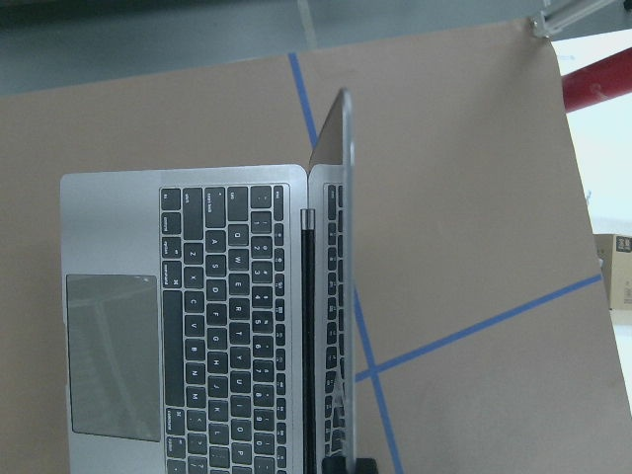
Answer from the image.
For this image, determine the depth of the surface at (566, 92). 24.8 in.
Are the camera and the surface at (250, 225) separated by more than 20 in? Yes or no? No.
I need to know which is nearer the camera, the surface at (484, 446) or the surface at (157, 418). The surface at (157, 418).
Determine whether the surface at (356, 157) is located at a distance greater than 30 in from the camera. Yes or no? No.
